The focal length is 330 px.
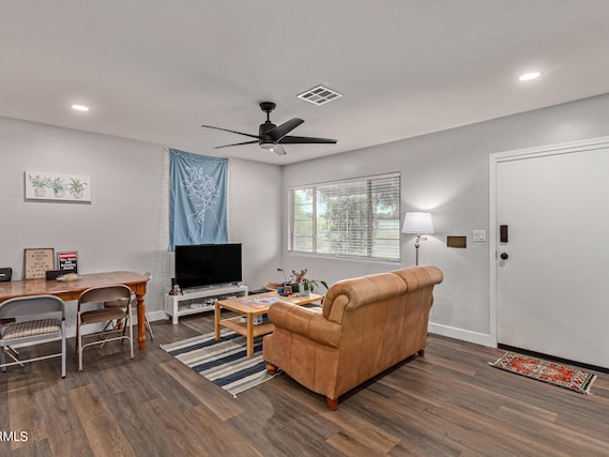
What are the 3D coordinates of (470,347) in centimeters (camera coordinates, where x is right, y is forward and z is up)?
(191, 386, -137)

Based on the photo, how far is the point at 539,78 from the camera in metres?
2.79

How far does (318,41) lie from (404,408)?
2756 millimetres

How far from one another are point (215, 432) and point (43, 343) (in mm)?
3012

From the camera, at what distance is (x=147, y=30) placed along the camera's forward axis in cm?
205

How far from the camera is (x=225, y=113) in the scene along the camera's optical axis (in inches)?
141

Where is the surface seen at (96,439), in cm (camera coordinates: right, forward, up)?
(-138, 214, -140)

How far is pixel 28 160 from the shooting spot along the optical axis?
382 cm

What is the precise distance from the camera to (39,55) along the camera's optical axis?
7.60 ft

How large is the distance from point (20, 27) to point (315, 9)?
1.82 metres

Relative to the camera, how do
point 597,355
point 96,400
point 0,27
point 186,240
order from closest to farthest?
1. point 0,27
2. point 96,400
3. point 597,355
4. point 186,240

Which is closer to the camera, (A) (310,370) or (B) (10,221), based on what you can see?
(A) (310,370)

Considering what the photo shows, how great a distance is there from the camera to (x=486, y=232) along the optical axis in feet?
12.8

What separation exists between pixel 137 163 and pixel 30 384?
2.94m

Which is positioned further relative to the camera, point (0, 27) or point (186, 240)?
point (186, 240)

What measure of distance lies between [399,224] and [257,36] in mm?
3303

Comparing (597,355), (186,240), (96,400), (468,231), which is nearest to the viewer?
(96,400)

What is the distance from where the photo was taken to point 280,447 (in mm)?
2098

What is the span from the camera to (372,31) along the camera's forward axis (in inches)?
83.2

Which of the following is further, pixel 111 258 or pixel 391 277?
pixel 111 258

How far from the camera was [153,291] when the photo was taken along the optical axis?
4.85m

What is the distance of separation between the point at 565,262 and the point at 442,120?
195 cm

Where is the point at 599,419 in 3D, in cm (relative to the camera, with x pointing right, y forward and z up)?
(215, 247, -139)
